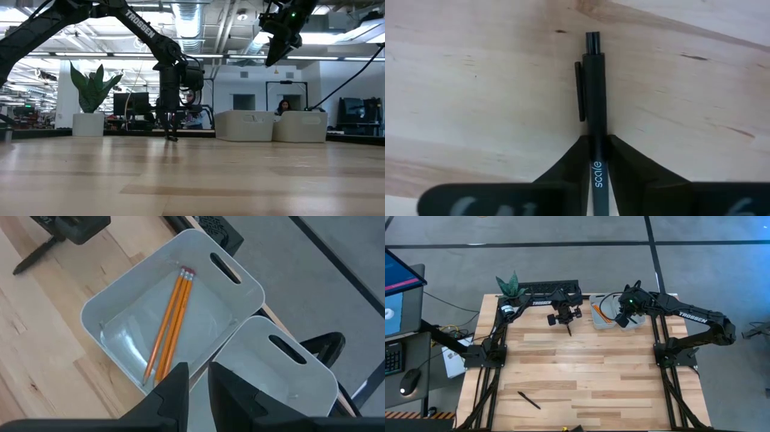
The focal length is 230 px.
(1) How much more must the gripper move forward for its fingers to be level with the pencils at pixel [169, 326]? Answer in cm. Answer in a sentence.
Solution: The gripper's remaining advance to be level with the pencils at pixel [169, 326] is 22.0 centimetres.
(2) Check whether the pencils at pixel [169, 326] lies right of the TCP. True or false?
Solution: false
